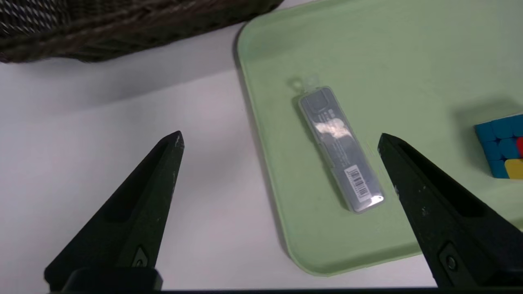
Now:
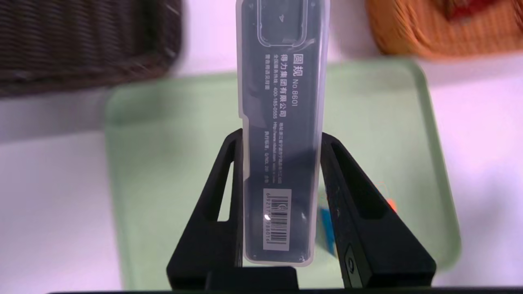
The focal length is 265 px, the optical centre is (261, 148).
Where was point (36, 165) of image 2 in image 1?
[182, 106]
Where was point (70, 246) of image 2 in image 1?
[219, 177]
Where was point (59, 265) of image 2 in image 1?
[212, 194]
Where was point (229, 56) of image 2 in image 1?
out of view
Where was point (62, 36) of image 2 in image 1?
out of view
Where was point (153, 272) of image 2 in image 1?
[296, 200]
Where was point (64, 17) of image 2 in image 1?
out of view
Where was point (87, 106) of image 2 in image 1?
[217, 48]
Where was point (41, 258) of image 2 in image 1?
[196, 188]
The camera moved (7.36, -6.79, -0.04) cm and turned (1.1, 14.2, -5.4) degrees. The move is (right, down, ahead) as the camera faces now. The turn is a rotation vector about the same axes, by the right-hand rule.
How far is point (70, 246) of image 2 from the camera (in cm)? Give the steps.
In image 1: (219, 177)
Lens distortion: small
Without the rotation = (219, 177) rotated by (-1.1, -14.2, 5.4) degrees = (144, 177)
Disparity in x = 144 − 70 = 74 px
Pixels from centre = 144 − 261 = -117 px
Depth = (focal length × move right − pixels from centre × move ahead) ÷ disparity = (265 × 7.36 − (-117) × (-0.04)) ÷ 74 = (1950.4 − 4.68) ÷ 74 = 1945.72 ÷ 74 = 26.3 cm
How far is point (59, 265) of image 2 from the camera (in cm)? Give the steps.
In image 1: (212, 194)
Lens distortion: small
Without the rotation = (212, 194) rotated by (-1.1, -14.2, 5.4) degrees = (134, 195)
Disparity in x = 134 − 59 = 75 px
Pixels from centre = 134 − 261 = -127 px
Depth = (focal length × move right − pixels from centre × move ahead) ÷ disparity = (265 × 7.36 − (-127) × (-0.04)) ÷ 75 = (1950.4 − 5.08) ÷ 75 = 1945.32 ÷ 75 = 25.9 cm
